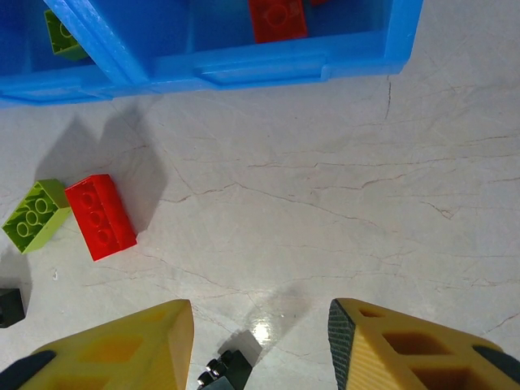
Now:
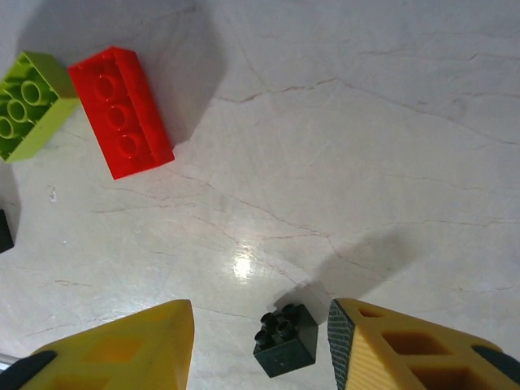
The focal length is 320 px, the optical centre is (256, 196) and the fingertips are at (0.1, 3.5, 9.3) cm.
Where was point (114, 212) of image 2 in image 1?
[99, 285]
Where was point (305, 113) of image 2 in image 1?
[220, 206]
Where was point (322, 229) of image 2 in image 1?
[243, 288]
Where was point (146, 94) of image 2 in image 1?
[115, 201]
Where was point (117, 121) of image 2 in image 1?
[95, 221]
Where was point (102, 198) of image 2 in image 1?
[90, 275]
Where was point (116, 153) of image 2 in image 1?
[95, 242]
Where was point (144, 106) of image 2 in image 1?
[113, 209]
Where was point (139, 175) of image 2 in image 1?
[112, 256]
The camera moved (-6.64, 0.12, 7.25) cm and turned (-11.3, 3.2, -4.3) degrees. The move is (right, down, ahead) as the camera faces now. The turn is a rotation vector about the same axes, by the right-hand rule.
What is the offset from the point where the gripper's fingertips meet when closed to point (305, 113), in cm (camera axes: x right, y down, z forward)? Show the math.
Match in image 1: (220, 206)
Lens distortion: small
Corrected for the turn = (220, 206) rotated by (11.3, -3.2, 4.3) degrees = (203, 139)
Disparity in x = 203 - 305 = -102 px
Pixels from centre = 203 - 256 = -53 px
Depth = (focal length * move right - pixels from centre * move ahead) / disparity = (320 * (-6.64) - (-53) * 7.25) / (-102) = (-2124.8 - (-384.25)) / (-102) = -1740.55 / (-102) = 17.1 cm
Right of the camera = (x - centre x) * depth / focal length = (305 - 256) * 17.1 / 320 = 2.6 cm
Down from the camera = (y - centre y) * depth / focal length = (113 - 196) * 17.1 / 320 = -4.4 cm
From the fingertips = (right, down, depth) - fingertips = (2.6, -4.4, 17.1) - (0.1, 3.5, 9.3) = (2.5, -7.9, 7.8) cm
Is that point where the fingertips would close? no
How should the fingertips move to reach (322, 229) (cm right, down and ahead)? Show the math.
Match in image 1: (243, 288)
Lens distortion: small
Corrected for the turn = (243, 288) rotated by (11.3, -3.2, 4.3) degrees = (221, 221)
Disparity in x = 221 - 322 = -101 px
Pixels from centre = 221 - 256 = -35 px
Depth = (focal length * move right - pixels from centre * move ahead) / disparity = (320 * (-6.64) - (-35) * 7.25) / (-101) = (-2124.8 - (-253.75)) / (-101) = -1871.05 / (-101) = 18.5 cm
Right of the camera = (x - centre x) * depth / focal length = (322 - 256) * 18.5 / 320 = 3.8 cm
Down from the camera = (y - centre y) * depth / focal length = (229 - 196) * 18.5 / 320 = 1.9 cm
From the fingertips = (right, down, depth) - fingertips = (3.8, 1.9, 18.5) - (0.1, 3.5, 9.3) = (3.7, -1.6, 9.2) cm
Is that point where the fingertips would close? no
